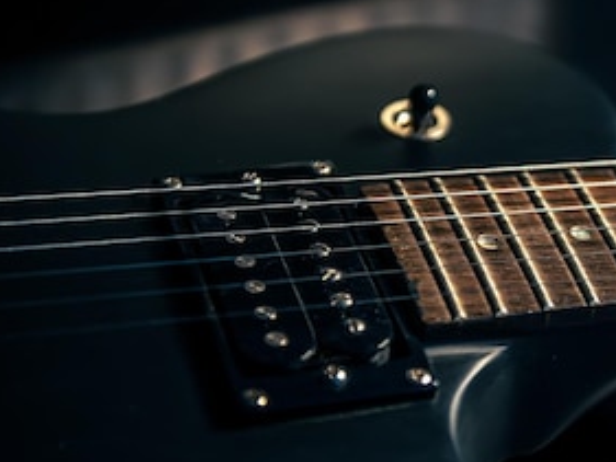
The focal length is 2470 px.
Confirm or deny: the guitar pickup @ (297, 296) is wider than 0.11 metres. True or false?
False
